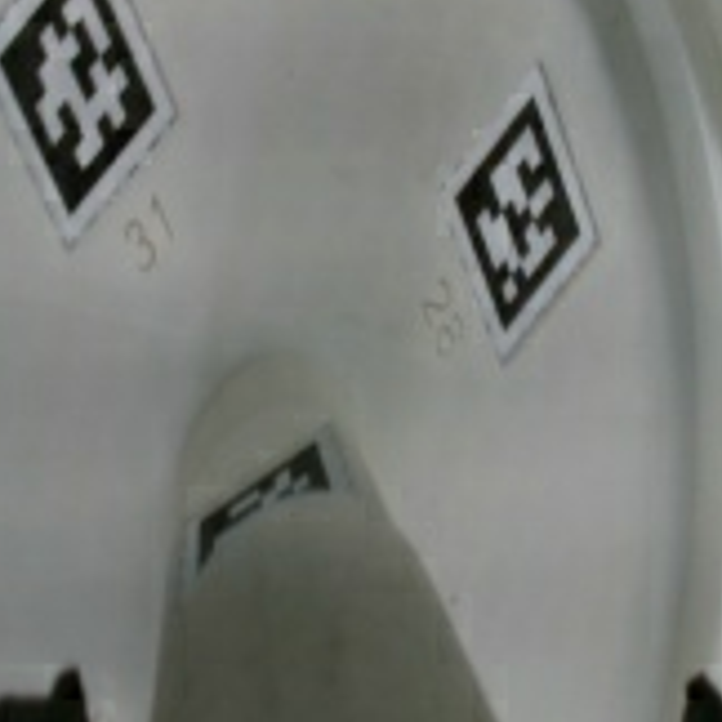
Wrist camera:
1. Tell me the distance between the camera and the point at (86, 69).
0.128 m
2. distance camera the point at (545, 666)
0.162 m
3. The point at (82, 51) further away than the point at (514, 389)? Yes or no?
No
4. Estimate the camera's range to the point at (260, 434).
0.127 m
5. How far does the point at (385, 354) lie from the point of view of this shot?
0.146 m
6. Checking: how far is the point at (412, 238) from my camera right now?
0.144 m
